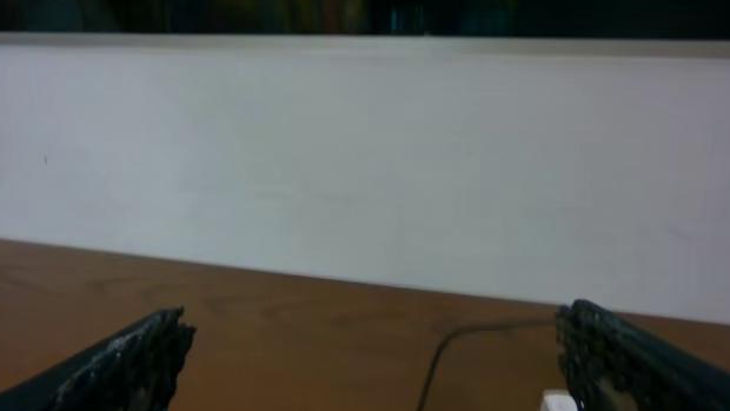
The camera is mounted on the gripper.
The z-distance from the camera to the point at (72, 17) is 24.7 inches.
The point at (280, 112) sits 22.4 inches from the camera.
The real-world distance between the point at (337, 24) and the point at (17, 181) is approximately 26.1 inches.
